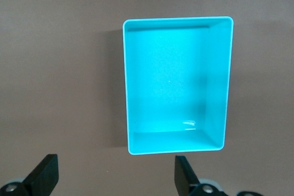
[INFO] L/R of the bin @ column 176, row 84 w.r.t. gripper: right
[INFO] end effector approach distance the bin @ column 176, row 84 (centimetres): 39
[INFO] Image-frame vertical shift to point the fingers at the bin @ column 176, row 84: up
